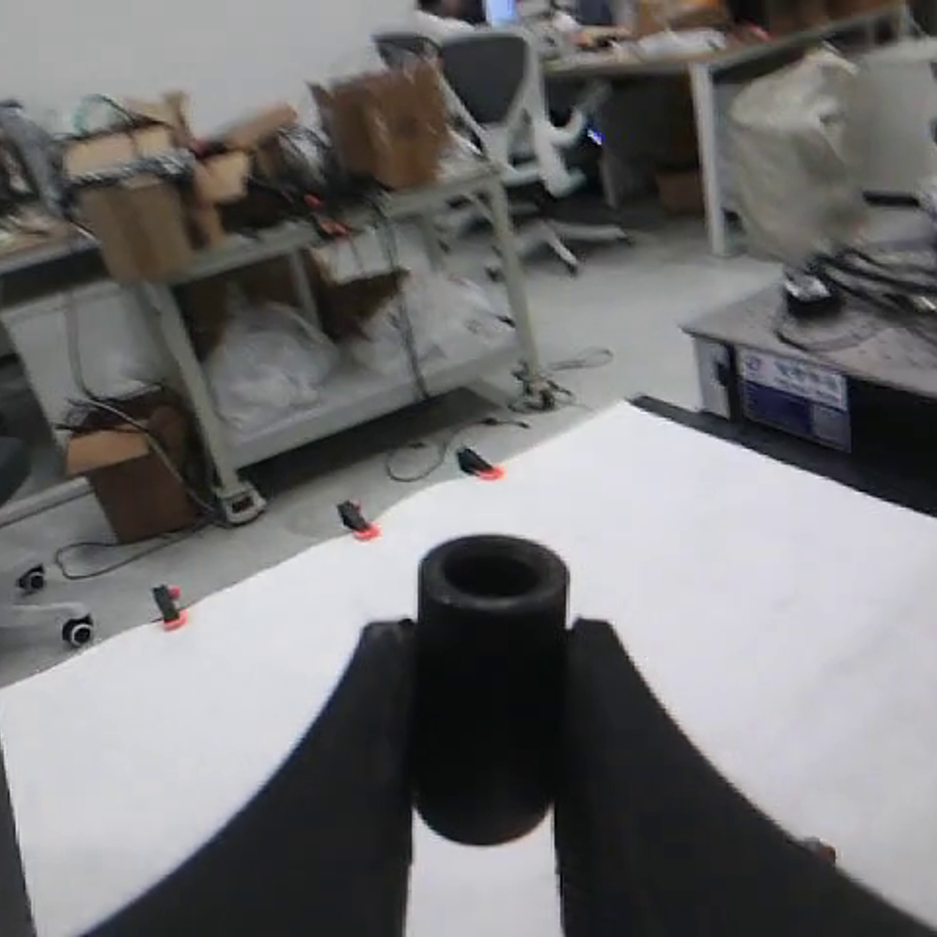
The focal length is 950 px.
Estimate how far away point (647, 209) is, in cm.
438.2
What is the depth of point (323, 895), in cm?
7.0
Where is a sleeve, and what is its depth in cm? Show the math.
Position in the image: (492, 734)
Edge pixels: (479, 846), (497, 533)
Size in pixels = √((497 - 479)² + (846 - 533)²) = 314 px
Real size ≈ 3.7 cm
Distance = focal length · real size / size in pixels = 950 · 3.7 / 314 = 11.2 cm
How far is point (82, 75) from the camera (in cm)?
340.6
